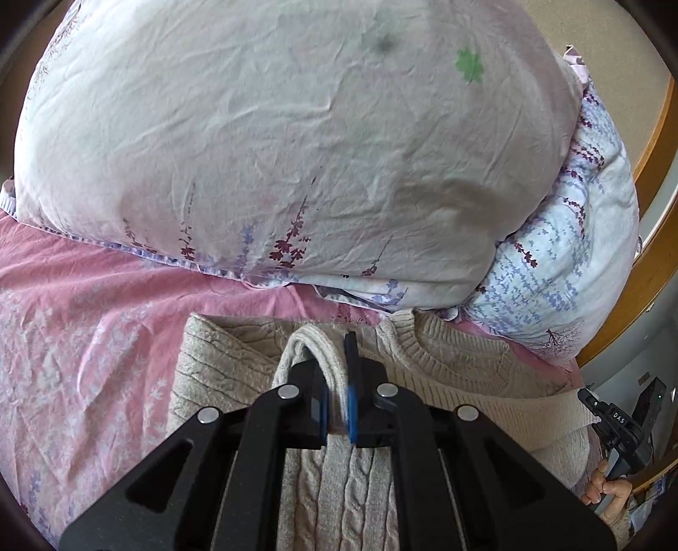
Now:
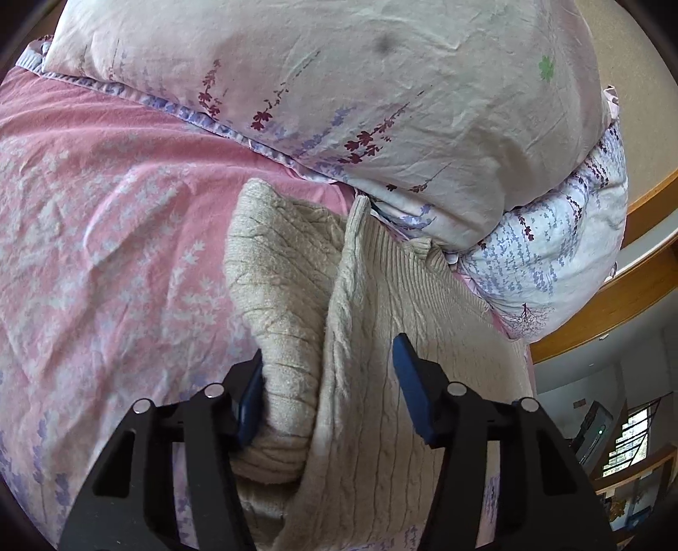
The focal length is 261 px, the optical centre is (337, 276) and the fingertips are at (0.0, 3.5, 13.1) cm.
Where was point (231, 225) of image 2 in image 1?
[178, 362]
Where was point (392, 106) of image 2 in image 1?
[291, 206]
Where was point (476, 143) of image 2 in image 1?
[413, 204]
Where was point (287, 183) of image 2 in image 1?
[238, 301]
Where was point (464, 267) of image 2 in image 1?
[471, 314]
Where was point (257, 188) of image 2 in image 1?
[193, 325]
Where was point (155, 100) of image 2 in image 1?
[110, 243]
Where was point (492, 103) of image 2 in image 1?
[409, 149]
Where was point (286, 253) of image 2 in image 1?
[221, 387]
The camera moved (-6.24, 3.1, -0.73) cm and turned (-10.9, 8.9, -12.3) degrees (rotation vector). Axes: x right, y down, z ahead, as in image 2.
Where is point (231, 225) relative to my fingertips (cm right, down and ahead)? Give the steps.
In image 1: (178, 362)
Lens distortion: too large to triangulate
Depth ≈ 11.4 cm
Right of the camera ≈ -5.0 cm
Down from the camera ≈ -2.4 cm
From the fingertips = (right, down, depth) - fingertips = (-5.0, -2.4, 11.4) - (0.0, 3.5, 13.1) = (-5.0, -5.9, -1.7) cm
Between the fingers? no
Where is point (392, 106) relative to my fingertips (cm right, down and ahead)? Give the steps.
In image 1: (291, 206)
Lens distortion: too large to triangulate
Depth ≈ 12.1 cm
Right of the camera ≈ 3.1 cm
Down from the camera ≈ -9.5 cm
From the fingertips = (right, down, depth) - fingertips = (3.1, -9.5, 12.1) - (0.0, 3.5, 13.1) = (3.1, -13.0, -1.0) cm
Between the fingers? no
